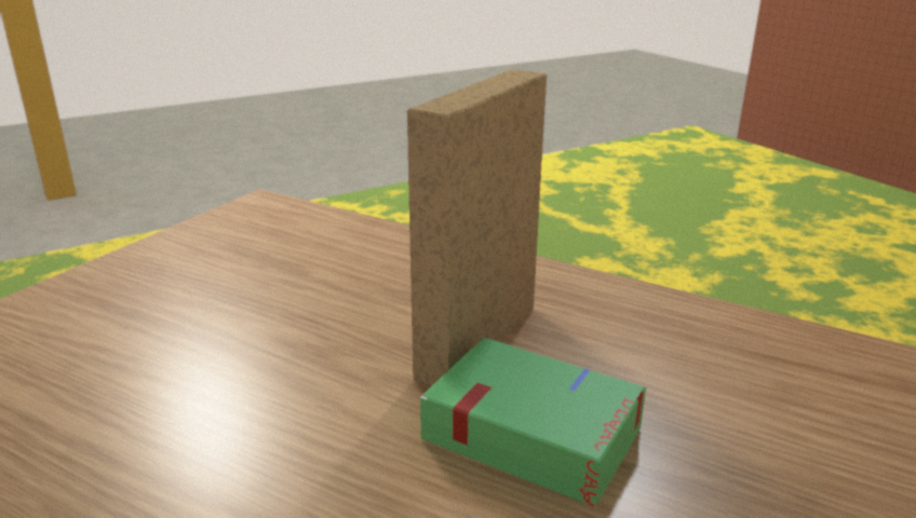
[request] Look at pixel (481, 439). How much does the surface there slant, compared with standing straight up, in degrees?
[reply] 0 degrees
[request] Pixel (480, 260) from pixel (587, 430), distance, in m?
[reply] 0.092 meters
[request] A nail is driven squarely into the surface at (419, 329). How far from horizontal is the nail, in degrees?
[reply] 0 degrees
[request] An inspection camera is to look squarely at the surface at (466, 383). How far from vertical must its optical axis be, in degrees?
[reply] 0 degrees
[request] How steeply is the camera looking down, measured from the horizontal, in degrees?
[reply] 26 degrees
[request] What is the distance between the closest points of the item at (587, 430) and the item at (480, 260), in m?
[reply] 0.007 meters
